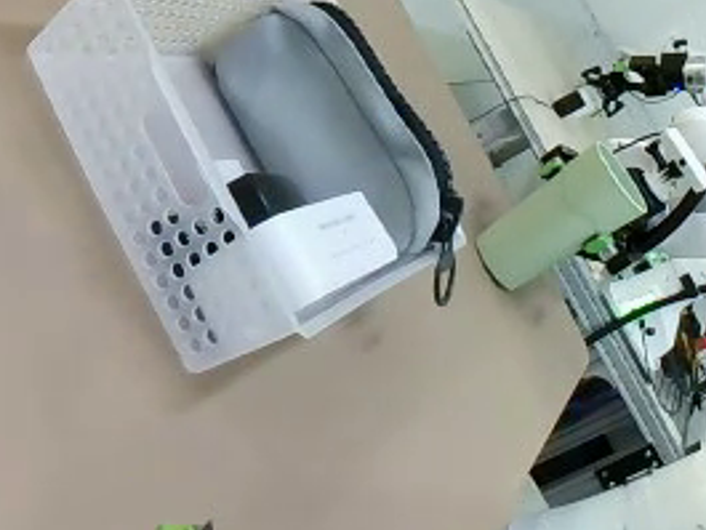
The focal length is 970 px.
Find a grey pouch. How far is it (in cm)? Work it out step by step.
Pixel: (313, 99)
Edge pixels: (301, 193), (415, 113)
Size in the image = sqrt((415 - 301)**2 + (193 - 113)**2) = 139 px
True size ~ 9.0 cm
Distance = focal length * true size / size in the image = 970 * 9.0 / 139 = 62.8 cm
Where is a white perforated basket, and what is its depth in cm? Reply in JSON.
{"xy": [118, 59], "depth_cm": 44.5}
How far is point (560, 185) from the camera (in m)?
0.95
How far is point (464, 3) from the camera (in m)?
2.02
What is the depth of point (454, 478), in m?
0.67
